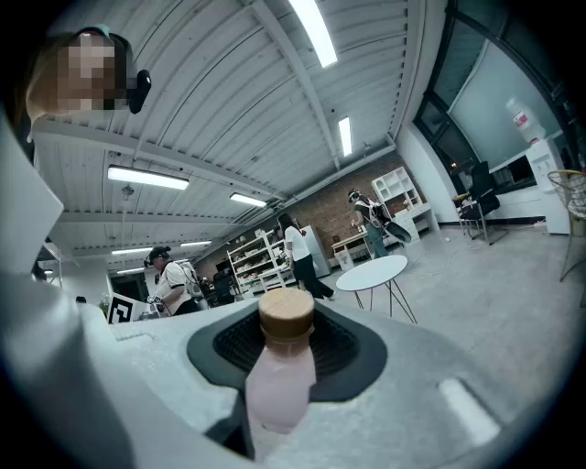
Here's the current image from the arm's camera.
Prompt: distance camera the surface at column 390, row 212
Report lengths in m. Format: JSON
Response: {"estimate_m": 3.53}

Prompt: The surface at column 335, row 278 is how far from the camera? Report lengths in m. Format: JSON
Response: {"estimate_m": 3.32}

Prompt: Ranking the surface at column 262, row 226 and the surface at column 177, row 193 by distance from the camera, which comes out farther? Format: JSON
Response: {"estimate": "surface at column 262, row 226"}

